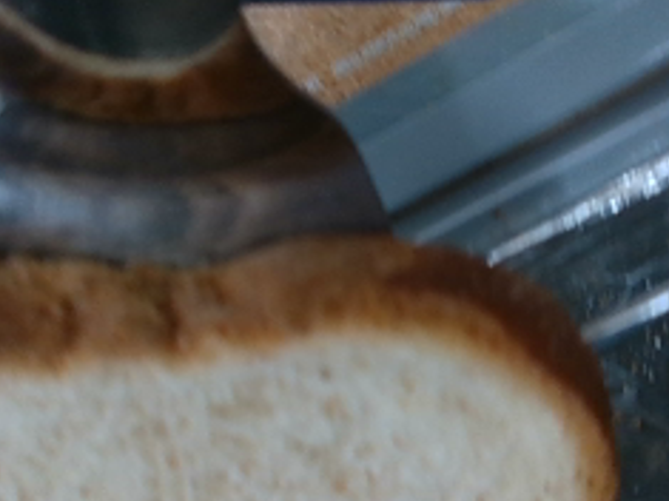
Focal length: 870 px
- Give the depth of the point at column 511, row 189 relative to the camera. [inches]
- 6.2 in
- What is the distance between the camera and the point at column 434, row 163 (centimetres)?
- 16.3 cm
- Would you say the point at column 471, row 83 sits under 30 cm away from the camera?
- yes
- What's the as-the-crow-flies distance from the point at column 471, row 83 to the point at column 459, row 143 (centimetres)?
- 1.1 cm
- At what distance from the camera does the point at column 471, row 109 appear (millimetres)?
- 162 mm
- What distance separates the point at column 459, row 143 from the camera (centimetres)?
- 16.3 cm
